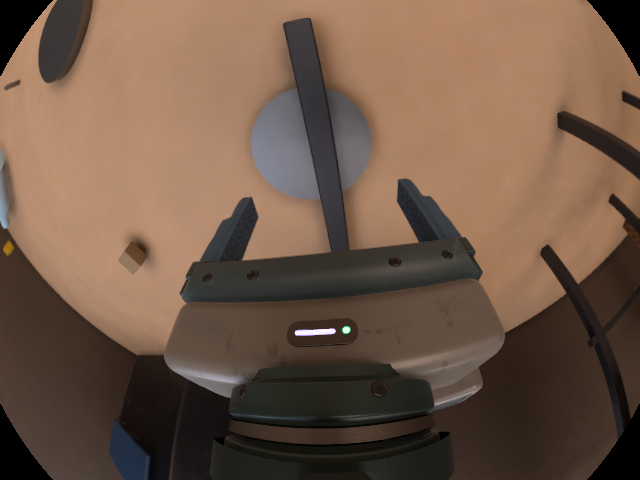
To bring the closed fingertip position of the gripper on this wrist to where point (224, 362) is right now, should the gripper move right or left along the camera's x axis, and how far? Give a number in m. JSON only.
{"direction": "left", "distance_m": 0.030}

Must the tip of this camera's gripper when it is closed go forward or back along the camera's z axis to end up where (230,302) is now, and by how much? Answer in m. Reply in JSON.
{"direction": "back", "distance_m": 0.091}

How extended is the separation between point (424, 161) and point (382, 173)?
0.202ft

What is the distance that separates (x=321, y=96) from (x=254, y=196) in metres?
0.164

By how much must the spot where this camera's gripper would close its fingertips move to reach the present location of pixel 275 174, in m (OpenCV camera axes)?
(-0.058, -0.047, 0.091)

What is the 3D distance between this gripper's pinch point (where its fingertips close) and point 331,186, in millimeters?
95

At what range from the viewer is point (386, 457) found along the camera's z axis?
0.024 metres

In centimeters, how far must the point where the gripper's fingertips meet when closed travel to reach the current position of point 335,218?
11.9

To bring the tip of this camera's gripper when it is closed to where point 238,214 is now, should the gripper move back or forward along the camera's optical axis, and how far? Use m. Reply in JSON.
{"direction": "back", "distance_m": 0.021}

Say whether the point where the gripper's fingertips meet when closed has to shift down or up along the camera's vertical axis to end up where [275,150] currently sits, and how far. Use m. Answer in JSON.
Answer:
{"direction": "up", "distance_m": 0.071}

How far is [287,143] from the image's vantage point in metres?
0.227

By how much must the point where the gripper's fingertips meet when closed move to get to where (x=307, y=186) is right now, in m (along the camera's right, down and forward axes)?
(-0.019, -0.034, 0.102)

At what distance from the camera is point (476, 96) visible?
185 mm

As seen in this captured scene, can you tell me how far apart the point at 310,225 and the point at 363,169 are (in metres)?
0.119

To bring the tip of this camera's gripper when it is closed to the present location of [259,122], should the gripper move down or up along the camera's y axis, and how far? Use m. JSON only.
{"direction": "up", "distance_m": 0.098}

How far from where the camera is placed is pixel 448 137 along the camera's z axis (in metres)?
0.228

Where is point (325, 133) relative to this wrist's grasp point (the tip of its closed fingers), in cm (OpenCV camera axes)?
(0.2, -8.0, 4.8)

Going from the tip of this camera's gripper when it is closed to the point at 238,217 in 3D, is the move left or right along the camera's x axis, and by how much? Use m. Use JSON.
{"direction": "left", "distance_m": 0.058}

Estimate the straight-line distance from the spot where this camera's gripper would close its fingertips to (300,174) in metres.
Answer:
0.106

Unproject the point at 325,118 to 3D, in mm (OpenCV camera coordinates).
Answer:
(6, -125, 198)
